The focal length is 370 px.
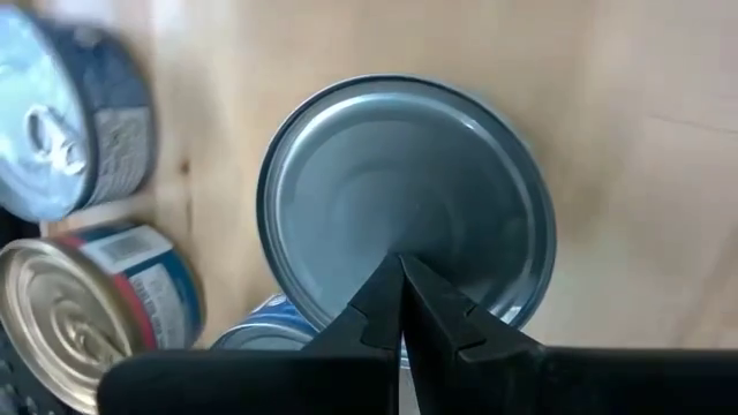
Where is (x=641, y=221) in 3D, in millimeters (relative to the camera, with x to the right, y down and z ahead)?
(73, 3, 99)

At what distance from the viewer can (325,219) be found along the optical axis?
112mm

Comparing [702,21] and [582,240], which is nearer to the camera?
[702,21]

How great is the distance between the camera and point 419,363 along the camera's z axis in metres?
0.083

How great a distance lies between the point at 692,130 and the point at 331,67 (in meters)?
0.095

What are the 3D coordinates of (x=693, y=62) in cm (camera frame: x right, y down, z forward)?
(7.4, -3.4, 8.5)

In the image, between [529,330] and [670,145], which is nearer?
[670,145]

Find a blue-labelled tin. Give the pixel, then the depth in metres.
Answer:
[263,330], 0.125 metres

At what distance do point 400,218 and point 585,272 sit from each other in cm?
5.7

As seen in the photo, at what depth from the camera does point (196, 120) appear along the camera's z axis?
0.132 m

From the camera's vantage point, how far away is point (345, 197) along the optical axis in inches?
4.29

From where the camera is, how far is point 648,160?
9.4 centimetres

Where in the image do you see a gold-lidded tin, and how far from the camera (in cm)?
(69, 329), 15.0 cm

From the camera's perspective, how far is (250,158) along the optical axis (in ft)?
0.430

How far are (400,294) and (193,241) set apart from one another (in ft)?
0.354

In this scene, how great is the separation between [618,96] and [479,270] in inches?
2.19

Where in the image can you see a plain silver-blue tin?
(404, 201)

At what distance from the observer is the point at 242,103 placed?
0.124 meters

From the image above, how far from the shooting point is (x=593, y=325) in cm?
11.3

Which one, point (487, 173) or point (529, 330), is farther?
point (529, 330)
